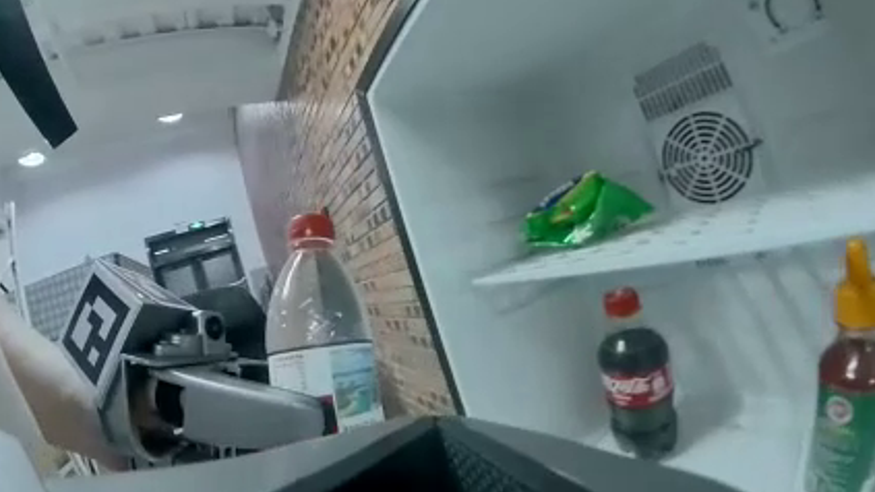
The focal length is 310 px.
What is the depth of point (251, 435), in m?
0.126
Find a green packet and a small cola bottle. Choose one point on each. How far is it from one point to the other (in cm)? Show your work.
Green packet: pixel (588, 209), depth ≈ 24.4 cm
Small cola bottle: pixel (631, 377), depth ≈ 21.9 cm
Difference in the image plane ≈ 14.0 cm
Depth difference = 24.4 - 21.9 = 2.5 cm
Total distance = sqrt(difference in the image plane^2 + depth difference^2) = sqrt(14.0^2 + 2.5^2) = 14.2 cm
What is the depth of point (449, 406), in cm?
106.9
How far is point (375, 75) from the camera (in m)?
0.245
